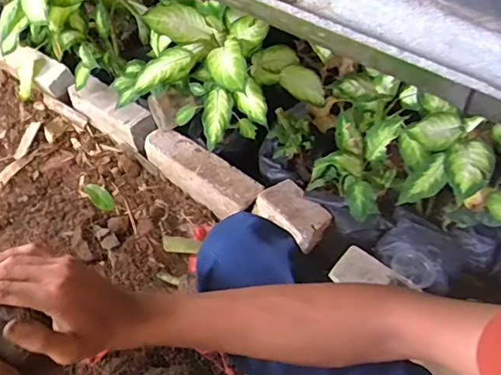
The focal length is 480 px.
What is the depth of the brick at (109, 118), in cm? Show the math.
Edge pixels: (69, 87), (147, 135)
Actual size ≈ 23.5 cm
Size in pixels = √((147 - 69)² + (135 - 87)²) = 92 px
Distance = focal length × actual size / size in pixels = 480 × 23.5 / 92 = 122.6 cm
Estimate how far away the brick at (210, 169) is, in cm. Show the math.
Edge pixels: (146, 137), (248, 207)
Actual size ≈ 29.2 cm
Size in pixels = √((248 - 146)² + (207 - 137)²) = 124 px
Distance = focal length × actual size / size in pixels = 480 × 29.2 / 124 = 113.0 cm
